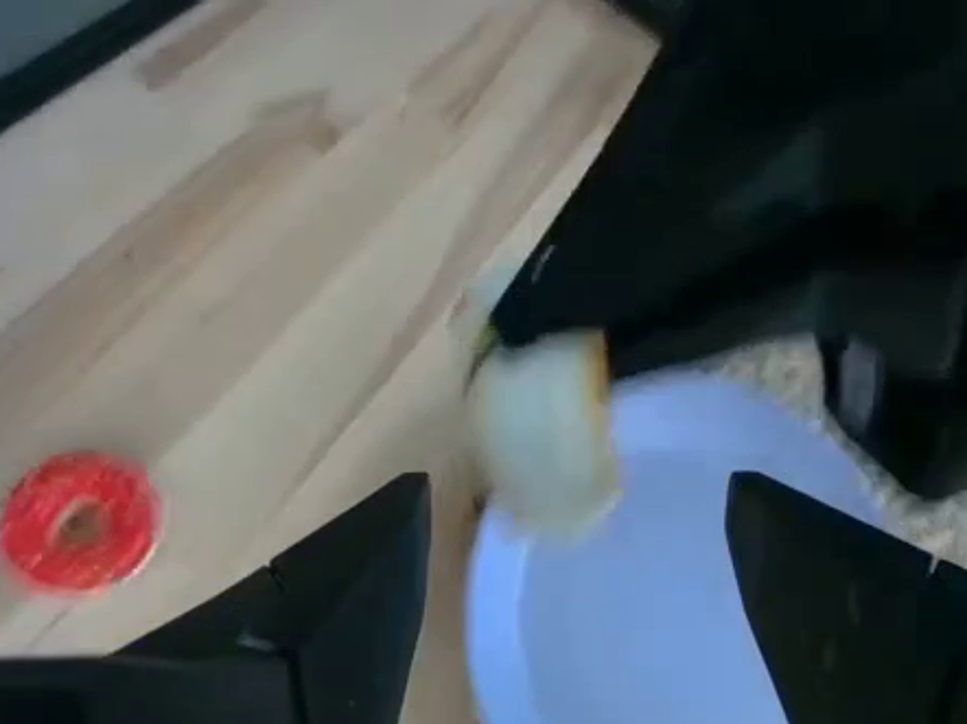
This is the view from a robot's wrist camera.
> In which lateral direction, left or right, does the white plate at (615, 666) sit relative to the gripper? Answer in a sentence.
Measured against the claw, the white plate at (615, 666) lies right.
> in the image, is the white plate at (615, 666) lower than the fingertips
Yes.
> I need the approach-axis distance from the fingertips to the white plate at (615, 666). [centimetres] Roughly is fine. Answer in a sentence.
The axial distance from the jaws to the white plate at (615, 666) is 12 centimetres.
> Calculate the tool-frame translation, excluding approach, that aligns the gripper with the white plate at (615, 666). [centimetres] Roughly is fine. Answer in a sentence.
The sideways and vertical offset from the gripper's axis to the white plate at (615, 666) is 2 centimetres right and 14 centimetres down.
